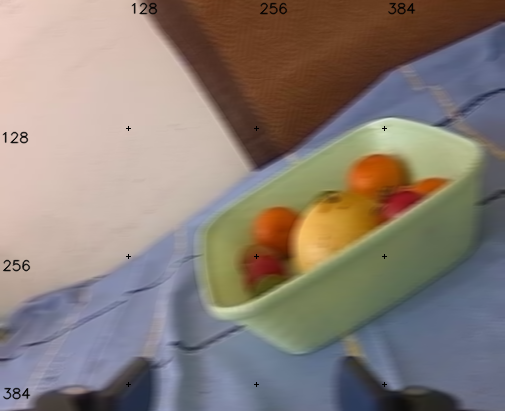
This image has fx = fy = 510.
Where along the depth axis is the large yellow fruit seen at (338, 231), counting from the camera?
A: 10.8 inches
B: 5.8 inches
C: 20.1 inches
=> A
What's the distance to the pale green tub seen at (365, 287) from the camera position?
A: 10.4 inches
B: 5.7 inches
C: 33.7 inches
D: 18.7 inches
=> A
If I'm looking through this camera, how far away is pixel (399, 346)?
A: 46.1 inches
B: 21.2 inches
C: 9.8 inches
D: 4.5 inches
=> C
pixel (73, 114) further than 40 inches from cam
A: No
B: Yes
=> A
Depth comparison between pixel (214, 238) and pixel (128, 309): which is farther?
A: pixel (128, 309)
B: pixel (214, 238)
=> A
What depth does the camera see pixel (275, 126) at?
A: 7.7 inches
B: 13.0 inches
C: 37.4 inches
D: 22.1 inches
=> D
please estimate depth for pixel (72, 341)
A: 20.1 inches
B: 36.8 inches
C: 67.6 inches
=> A
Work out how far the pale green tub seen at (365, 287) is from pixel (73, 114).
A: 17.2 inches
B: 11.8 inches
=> A
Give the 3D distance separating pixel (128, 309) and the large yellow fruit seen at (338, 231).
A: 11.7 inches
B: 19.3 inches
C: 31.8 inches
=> A
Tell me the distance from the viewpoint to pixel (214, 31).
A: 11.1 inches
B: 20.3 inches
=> B
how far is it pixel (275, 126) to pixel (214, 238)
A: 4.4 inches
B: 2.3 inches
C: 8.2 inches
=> C
